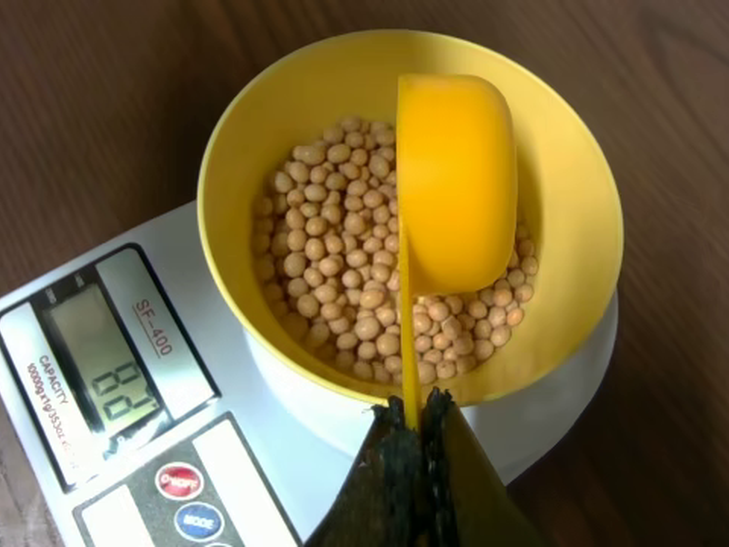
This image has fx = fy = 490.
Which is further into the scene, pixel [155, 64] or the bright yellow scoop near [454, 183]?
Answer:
pixel [155, 64]
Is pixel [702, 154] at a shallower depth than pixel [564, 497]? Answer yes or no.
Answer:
no
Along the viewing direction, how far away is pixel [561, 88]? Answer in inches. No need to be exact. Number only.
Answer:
10
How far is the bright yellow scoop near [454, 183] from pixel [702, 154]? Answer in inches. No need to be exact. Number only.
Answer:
9
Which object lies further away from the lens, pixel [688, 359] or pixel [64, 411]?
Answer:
pixel [688, 359]
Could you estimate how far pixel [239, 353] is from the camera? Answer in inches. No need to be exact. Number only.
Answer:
7
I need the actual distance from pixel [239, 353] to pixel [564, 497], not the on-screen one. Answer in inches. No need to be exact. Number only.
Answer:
5
